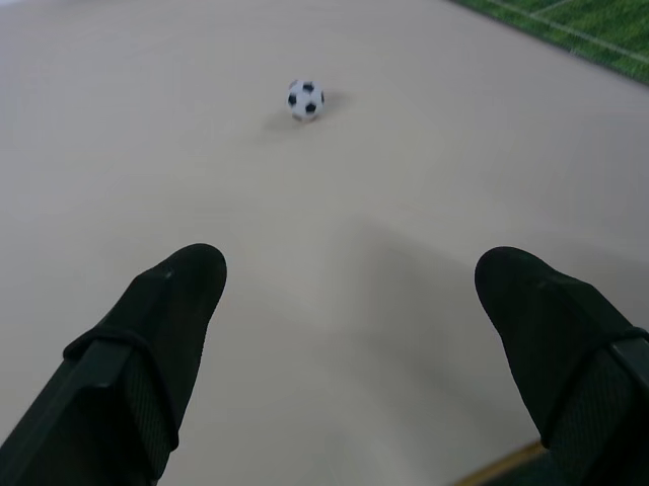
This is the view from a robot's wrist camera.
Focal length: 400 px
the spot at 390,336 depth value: 12cm
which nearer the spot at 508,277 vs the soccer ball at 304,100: the spot at 508,277
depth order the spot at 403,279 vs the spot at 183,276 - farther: the spot at 403,279
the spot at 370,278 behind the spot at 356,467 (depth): 6cm
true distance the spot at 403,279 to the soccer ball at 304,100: 15cm
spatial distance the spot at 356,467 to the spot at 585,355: 6cm
